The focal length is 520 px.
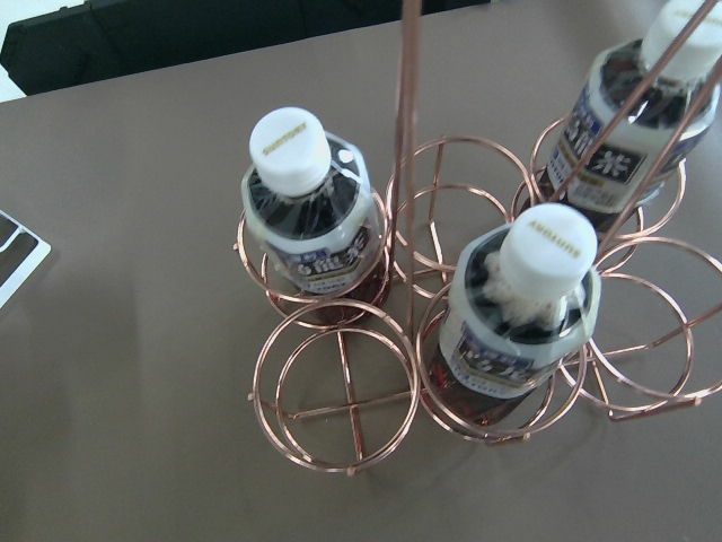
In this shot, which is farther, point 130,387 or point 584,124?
point 130,387

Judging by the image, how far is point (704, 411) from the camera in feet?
1.193

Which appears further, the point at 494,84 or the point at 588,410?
the point at 494,84

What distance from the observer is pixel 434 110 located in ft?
1.519

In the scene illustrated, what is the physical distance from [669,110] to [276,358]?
0.292 metres

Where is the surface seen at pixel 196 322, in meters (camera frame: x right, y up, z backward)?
(-0.128, -0.038, -0.408)

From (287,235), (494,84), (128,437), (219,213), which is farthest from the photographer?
(494,84)

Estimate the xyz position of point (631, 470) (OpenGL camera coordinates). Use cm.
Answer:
(18.2, -13.2, -35.3)

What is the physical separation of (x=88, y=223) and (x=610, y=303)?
427mm

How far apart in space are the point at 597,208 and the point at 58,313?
40.1 centimetres

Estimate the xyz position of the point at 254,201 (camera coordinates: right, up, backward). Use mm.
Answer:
(-49, 33, -238)

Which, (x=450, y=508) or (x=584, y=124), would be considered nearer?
(x=584, y=124)

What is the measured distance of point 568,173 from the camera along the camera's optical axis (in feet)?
0.953

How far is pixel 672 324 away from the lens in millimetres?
386

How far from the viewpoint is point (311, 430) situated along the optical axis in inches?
14.76

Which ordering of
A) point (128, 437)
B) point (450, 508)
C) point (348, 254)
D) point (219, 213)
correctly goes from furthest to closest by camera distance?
1. point (219, 213)
2. point (128, 437)
3. point (450, 508)
4. point (348, 254)

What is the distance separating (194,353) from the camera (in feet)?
1.311

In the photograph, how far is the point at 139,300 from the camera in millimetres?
418

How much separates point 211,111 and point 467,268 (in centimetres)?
34.7

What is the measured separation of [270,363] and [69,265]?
191mm

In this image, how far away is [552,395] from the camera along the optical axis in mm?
374

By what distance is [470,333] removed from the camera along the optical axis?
22.2cm

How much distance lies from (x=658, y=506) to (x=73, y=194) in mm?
510
